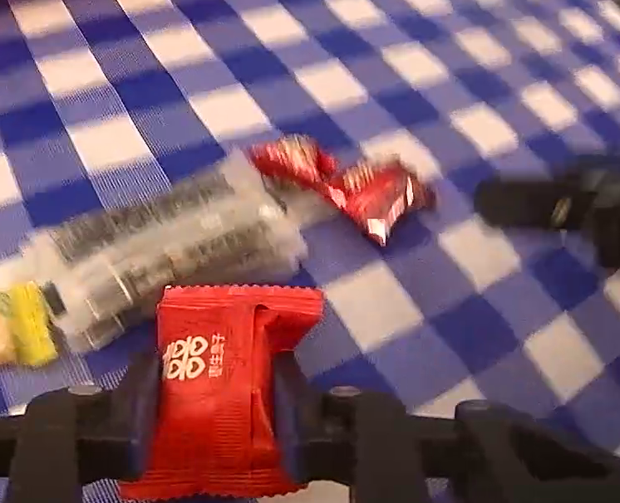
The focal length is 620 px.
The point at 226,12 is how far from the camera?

It's roughly 31.7 cm from the lens.

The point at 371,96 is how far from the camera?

It's roughly 29.4 cm from the lens.

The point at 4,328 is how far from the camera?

It's roughly 17.3 cm from the lens.

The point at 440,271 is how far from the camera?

It's roughly 23.5 cm from the lens.

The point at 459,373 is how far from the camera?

It's roughly 20.9 cm from the lens.

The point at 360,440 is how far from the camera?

It's roughly 8.7 cm from the lens.

